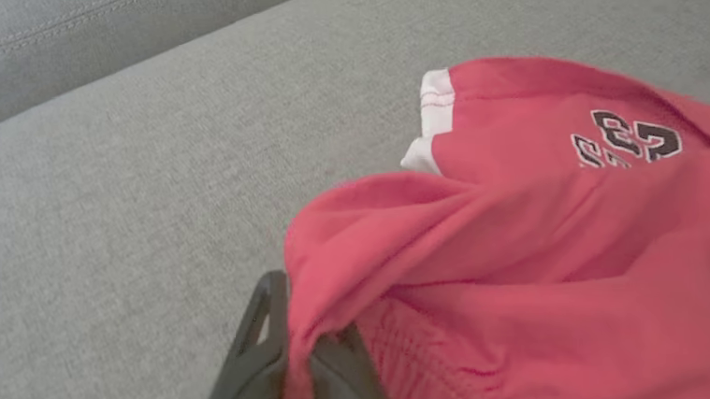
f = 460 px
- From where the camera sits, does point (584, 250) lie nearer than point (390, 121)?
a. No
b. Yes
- b.
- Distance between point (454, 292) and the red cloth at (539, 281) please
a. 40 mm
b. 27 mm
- b.
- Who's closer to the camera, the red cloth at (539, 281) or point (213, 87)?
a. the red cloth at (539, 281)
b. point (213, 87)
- a.
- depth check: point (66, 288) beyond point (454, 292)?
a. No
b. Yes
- b.
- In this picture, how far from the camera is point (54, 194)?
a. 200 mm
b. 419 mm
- a.
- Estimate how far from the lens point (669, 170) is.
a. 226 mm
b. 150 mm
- b.
